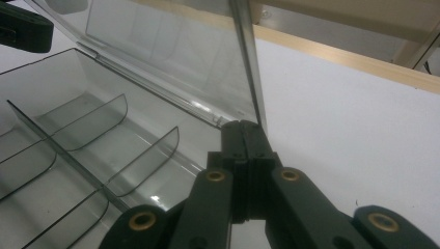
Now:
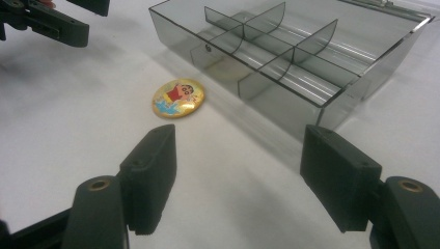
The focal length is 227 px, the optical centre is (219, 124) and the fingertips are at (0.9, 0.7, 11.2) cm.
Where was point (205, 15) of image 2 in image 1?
[13, 109]
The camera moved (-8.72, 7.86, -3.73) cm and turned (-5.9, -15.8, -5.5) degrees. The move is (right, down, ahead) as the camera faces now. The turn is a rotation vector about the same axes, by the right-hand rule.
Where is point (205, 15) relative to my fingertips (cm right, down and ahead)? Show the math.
Same point in image 1: (13, 109)
Lens distortion: small
With the camera's turn undone = (13, 109) rotated by (5.9, 15.8, 5.5) degrees = (107, 76)
Disparity in x = 107 - 205 = -98 px
Pixels from centre = 107 - 219 = -112 px
Depth = (focal length · move right - pixels from centre · move ahead) / disparity = (227 · (-8.72) - (-112) · (-3.73)) / (-98) = (-1979.44 - 417.76) / (-98) = -2397.2 / (-98) = 24.5 cm
Right of the camera = (x - centre x) · depth / focal length = (205 - 219) · 24.5 / 227 = -1.5 cm
Down from the camera = (y - centre y) · depth / focal length = (15 - 124) · 24.5 / 227 = -11.8 cm
From the fingertips = (right, down, depth) - fingertips = (-1.5, -11.8, 24.5) - (0.9, 0.7, 11.2) = (-2.4, -12.5, 13.3) cm
Between the fingers? no
